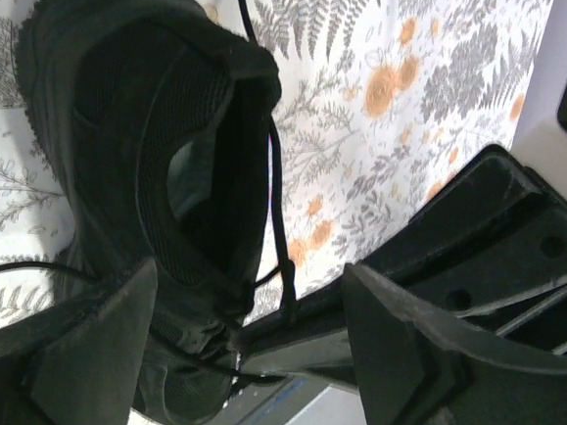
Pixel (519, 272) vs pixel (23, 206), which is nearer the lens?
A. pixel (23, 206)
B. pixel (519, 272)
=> B
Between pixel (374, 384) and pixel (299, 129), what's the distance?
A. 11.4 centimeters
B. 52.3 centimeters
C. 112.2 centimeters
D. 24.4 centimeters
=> D
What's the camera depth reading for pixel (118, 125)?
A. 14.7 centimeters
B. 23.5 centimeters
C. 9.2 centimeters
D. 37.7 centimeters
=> A
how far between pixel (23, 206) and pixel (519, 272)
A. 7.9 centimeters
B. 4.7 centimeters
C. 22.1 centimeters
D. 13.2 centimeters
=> C
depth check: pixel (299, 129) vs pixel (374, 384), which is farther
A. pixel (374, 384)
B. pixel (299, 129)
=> B
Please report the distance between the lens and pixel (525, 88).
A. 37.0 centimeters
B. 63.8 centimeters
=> B
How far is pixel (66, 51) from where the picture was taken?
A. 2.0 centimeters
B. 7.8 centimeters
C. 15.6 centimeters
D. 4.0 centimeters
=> C
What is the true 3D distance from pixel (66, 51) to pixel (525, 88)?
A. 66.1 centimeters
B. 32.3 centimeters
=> A
